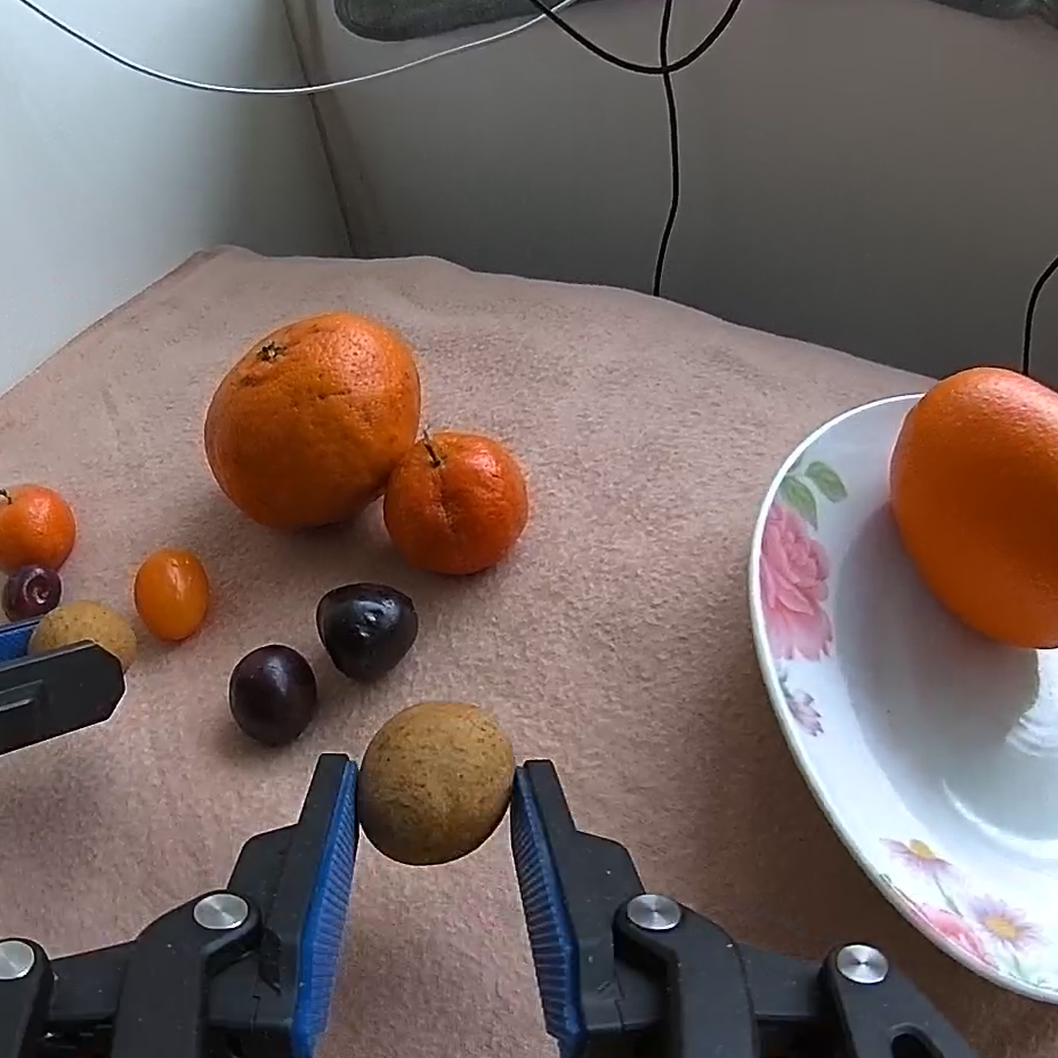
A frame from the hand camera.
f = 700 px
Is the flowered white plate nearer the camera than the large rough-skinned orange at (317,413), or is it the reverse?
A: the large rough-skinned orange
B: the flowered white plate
B
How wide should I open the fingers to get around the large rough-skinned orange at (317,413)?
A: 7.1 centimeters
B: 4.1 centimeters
A
